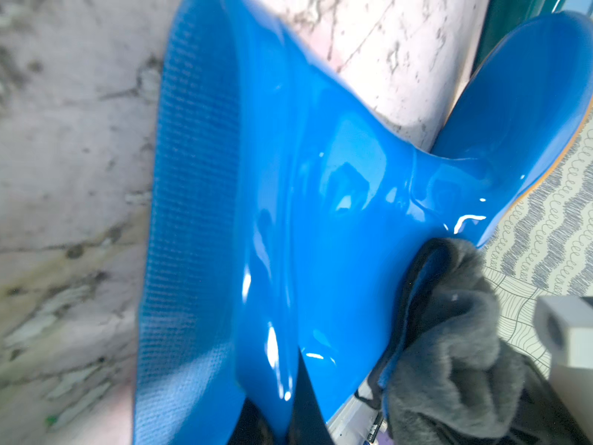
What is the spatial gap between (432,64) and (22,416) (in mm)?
243

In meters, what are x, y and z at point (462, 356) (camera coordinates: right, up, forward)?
(0.100, -0.076, 0.161)

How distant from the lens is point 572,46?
0.152 m

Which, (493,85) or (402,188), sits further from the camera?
(493,85)

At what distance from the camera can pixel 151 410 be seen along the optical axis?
84 millimetres

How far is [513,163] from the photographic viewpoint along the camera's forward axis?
17.5 centimetres

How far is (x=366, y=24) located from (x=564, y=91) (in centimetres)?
13.6

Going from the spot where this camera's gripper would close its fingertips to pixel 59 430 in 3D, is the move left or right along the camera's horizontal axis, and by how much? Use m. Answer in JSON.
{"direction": "left", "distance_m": 0.059}

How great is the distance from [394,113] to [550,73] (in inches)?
3.81

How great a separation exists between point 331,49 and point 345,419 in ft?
1.312

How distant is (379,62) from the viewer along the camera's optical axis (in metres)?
0.124

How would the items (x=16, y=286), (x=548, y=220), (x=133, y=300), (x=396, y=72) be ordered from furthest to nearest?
(x=548, y=220) → (x=396, y=72) → (x=133, y=300) → (x=16, y=286)

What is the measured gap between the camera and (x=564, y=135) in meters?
0.165

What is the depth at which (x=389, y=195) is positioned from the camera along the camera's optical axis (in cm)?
14.1

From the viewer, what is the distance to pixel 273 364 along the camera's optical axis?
68 mm

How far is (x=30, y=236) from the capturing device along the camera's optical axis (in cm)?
4.8

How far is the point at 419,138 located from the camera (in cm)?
19.7

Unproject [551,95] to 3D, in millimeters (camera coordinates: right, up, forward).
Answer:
(153, 72, 160)

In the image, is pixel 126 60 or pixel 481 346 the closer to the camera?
pixel 126 60

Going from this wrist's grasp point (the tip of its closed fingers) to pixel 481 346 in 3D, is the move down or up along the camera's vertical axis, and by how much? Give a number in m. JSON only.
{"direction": "down", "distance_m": 0.021}

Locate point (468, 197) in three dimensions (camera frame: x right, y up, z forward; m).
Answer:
(0.118, 0.017, 0.181)

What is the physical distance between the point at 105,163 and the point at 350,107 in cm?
8.4

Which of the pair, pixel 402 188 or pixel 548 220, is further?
pixel 548 220

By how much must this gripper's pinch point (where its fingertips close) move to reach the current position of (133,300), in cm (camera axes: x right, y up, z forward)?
(-4.1, 2.7, -2.6)

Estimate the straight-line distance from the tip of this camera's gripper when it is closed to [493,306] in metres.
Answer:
0.146

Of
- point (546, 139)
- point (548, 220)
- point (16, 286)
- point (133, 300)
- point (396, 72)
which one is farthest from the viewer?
point (548, 220)

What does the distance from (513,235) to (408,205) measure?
63.3cm
